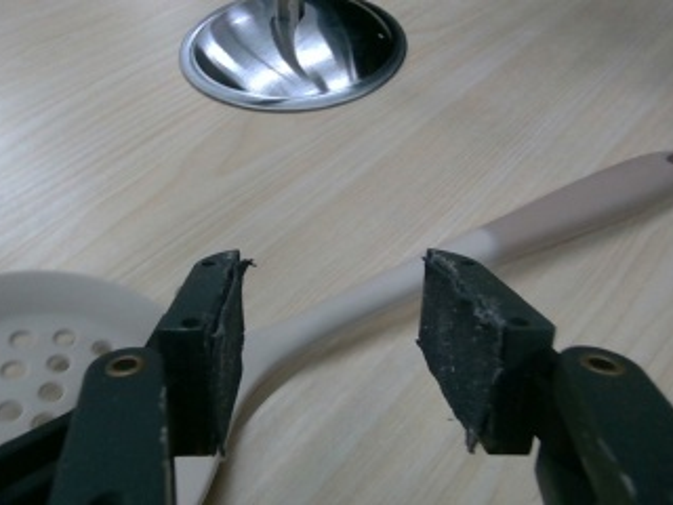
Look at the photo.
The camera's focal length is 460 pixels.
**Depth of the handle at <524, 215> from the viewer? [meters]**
Roughly 0.199 m from the viewpoint.

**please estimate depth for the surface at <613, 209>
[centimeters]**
It's about 20.7 cm away.

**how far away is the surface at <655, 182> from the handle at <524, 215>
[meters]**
I'd say 0.067 m.

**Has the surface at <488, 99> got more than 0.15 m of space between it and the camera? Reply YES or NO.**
YES.

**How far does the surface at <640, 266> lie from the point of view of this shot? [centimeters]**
About 19.9 cm from the camera.

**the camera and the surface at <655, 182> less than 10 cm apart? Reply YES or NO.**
NO.

